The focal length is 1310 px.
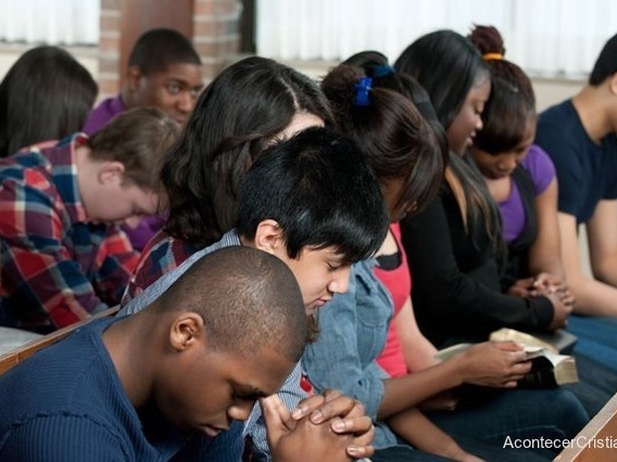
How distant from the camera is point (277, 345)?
1.81 meters

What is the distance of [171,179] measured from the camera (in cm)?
256

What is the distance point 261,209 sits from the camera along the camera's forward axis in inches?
87.1

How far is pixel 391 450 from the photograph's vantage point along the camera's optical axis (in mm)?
2757

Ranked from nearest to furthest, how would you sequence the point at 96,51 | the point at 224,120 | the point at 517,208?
1. the point at 224,120
2. the point at 517,208
3. the point at 96,51

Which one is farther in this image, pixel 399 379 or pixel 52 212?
pixel 52 212

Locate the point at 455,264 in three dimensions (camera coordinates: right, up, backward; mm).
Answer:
(374, -84, -3353)

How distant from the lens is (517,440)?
308cm

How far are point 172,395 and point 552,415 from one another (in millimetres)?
1479

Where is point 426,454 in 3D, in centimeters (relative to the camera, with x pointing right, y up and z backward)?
(25, -47, -274)

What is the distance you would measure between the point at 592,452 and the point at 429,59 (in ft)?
5.56

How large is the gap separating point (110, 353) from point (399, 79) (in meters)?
1.45

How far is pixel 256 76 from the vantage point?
2561 millimetres

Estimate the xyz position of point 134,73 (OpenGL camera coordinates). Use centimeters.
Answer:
(-65, 59, -490)

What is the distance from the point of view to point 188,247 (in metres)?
2.50

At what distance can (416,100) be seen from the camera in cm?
307

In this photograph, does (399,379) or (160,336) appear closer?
(160,336)

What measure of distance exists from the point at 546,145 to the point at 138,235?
53.3 inches

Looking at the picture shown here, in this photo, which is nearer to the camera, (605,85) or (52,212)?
(52,212)

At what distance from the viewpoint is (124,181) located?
353 centimetres

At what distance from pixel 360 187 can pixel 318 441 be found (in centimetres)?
45

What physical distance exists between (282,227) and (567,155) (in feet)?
7.41

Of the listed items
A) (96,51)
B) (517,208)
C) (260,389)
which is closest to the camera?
(260,389)
